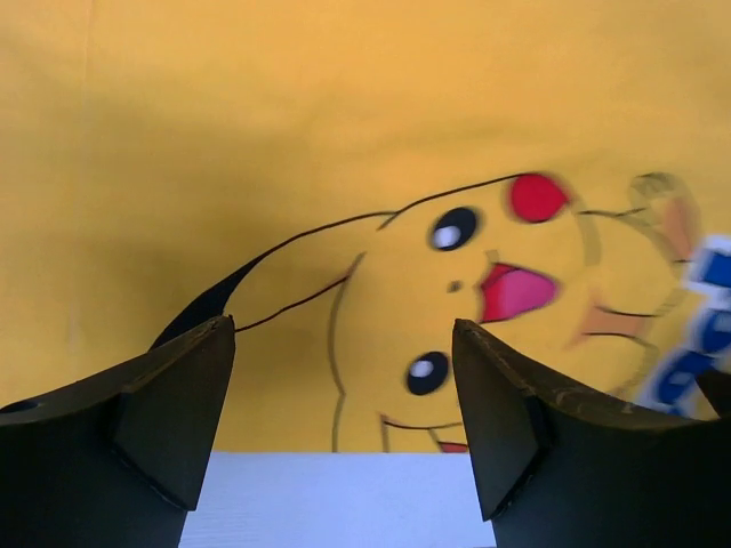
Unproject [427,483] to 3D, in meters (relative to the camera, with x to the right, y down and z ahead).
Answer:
(0.048, 0.139, 0.302)

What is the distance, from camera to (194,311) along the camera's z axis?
213 mm

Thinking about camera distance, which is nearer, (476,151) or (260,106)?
(260,106)

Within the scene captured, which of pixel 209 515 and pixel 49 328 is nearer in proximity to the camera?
pixel 49 328

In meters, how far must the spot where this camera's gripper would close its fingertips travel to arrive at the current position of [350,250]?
0.077

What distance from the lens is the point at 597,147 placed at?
9.08 inches

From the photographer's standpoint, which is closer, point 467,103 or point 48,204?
point 48,204

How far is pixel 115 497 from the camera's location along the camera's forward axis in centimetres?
7.9

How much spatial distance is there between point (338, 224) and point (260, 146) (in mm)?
50

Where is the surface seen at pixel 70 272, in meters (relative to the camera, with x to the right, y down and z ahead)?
(-0.124, -0.003, 0.193)

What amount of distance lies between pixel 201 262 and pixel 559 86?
188mm

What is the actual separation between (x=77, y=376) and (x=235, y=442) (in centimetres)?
8.8

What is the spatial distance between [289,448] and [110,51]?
214 millimetres

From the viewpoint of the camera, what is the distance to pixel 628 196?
0.248 meters

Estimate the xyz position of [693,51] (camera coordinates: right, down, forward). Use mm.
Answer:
(169, -113, 222)

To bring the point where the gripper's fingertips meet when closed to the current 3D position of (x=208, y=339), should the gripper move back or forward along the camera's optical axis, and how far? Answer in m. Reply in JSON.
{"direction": "back", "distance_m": 0.025}

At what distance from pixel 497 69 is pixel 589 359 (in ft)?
0.639

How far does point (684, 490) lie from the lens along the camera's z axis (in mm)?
47

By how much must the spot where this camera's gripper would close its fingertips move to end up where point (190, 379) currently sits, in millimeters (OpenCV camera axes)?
(-37, 9, -37)

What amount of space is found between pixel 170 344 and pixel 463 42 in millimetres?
172

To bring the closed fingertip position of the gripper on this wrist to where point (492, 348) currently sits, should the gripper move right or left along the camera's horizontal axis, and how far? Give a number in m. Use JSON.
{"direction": "right", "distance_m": 0.039}

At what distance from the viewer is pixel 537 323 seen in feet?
0.881

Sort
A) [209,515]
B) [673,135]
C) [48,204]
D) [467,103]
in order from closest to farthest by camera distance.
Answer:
[48,204]
[467,103]
[673,135]
[209,515]

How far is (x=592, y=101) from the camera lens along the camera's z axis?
220 millimetres

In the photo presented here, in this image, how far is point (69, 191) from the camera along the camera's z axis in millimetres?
180

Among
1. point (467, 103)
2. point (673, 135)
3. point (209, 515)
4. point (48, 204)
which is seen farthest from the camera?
point (209, 515)

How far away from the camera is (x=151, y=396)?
0.300ft
